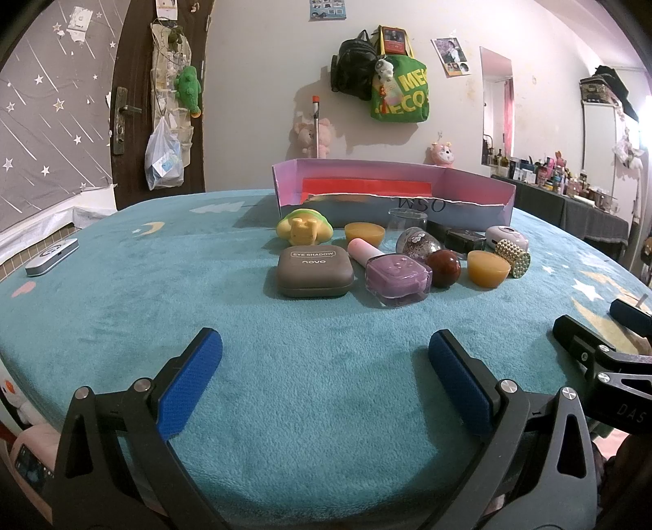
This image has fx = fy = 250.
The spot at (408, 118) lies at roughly one hundred thirteen centimetres from the camera.
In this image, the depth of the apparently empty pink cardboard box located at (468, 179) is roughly thirty-eight centimetres.
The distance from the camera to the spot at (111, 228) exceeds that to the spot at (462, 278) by fourteen centimetres.
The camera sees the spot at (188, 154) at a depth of one hundred ten centimetres.
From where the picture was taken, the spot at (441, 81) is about one hundred eleven centimetres away.
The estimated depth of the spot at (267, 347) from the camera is eleven centimetres.
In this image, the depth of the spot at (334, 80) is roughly one hundred eight centimetres.
